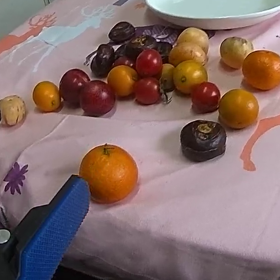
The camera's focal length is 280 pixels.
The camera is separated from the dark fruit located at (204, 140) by 9.0 in.
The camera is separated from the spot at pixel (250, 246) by 6.6 in.
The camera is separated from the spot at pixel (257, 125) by 9.7 in.
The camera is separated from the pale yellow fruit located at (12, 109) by 12.5 in.
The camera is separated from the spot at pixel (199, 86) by 10.9 in.
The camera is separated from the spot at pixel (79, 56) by 16.5 in.
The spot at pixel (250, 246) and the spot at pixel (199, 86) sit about 6.6 in from each other.
